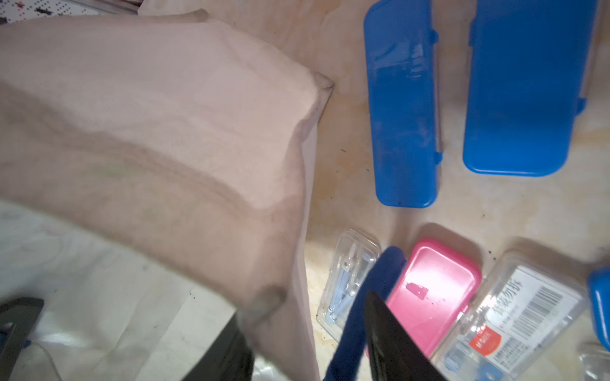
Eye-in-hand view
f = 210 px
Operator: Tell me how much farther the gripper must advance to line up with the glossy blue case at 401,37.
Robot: 13.2 centimetres.
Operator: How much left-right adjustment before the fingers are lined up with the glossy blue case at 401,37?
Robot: Right by 7.2 centimetres.
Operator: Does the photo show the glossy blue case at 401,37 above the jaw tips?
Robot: Yes.
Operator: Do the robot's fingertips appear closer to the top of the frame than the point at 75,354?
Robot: Yes.
